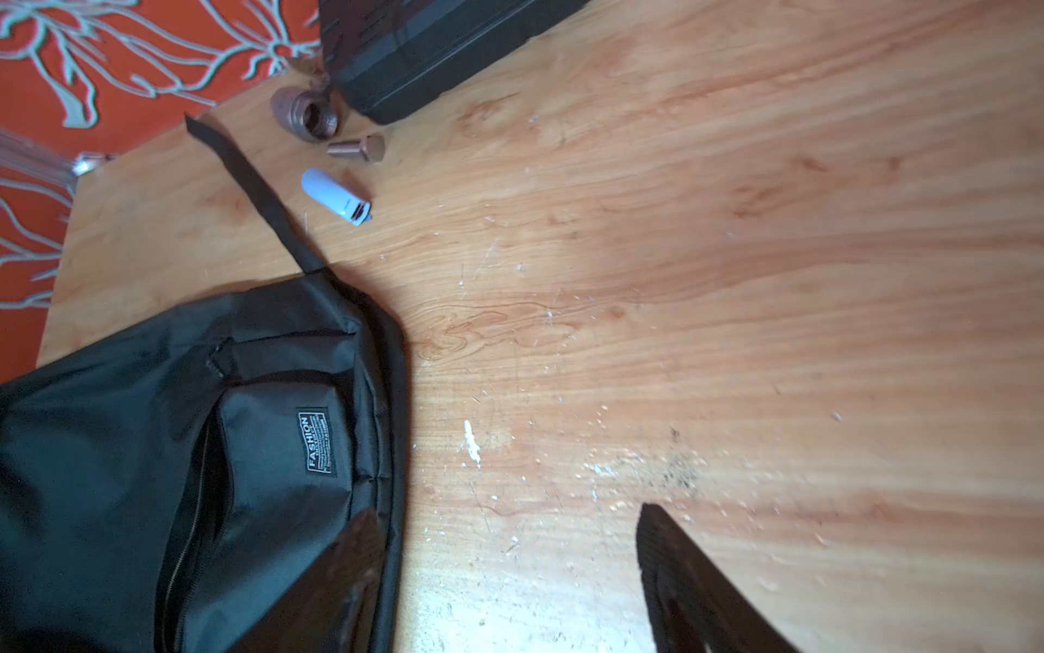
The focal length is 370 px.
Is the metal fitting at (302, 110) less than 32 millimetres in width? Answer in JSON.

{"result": false}

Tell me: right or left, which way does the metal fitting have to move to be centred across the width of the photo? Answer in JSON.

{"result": "right"}

